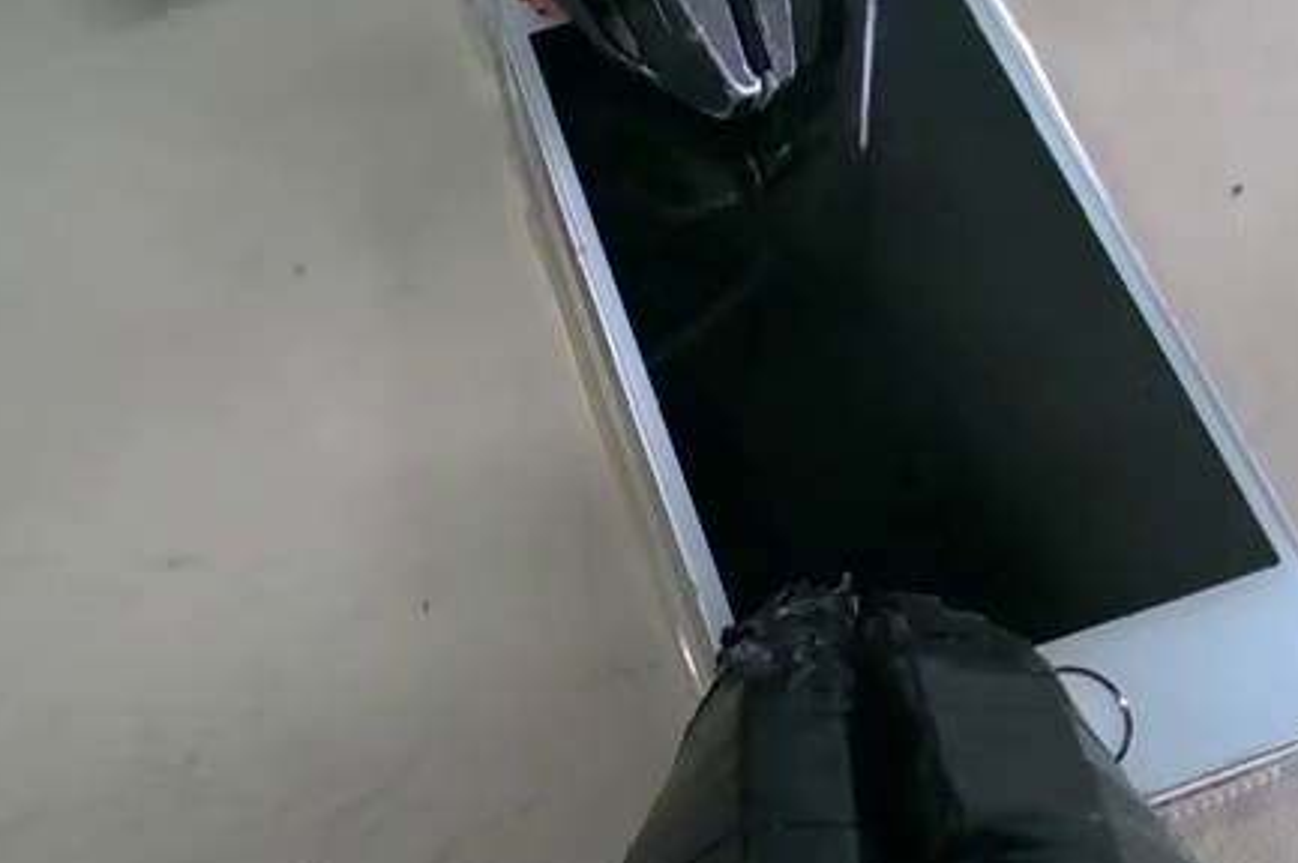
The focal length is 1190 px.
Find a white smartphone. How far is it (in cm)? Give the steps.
Location: (813, 441)
Opposite edges: (634, 497), (1120, 231)
Size in the image = √((1120 − 634)² + (497 − 231)²) = 554 px
Actual size ≈ 5.9 cm
Distance = focal length × actual size / size in the image = 1190 × 5.9 / 554 = 12.7 cm
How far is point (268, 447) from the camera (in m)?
0.122
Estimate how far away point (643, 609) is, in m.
0.115
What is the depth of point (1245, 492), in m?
0.115
